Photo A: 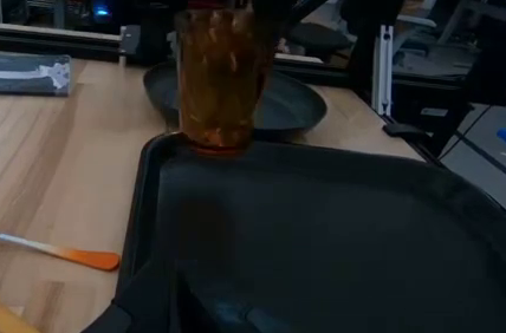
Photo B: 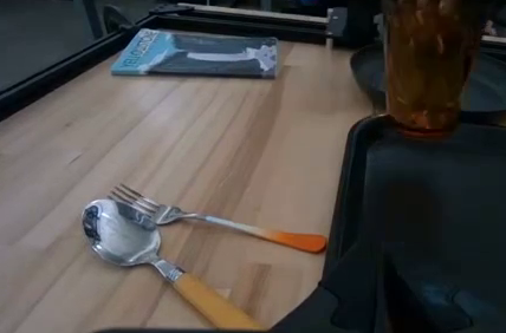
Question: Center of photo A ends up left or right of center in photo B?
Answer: right

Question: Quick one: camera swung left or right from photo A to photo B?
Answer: left

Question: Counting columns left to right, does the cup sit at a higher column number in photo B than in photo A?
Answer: yes

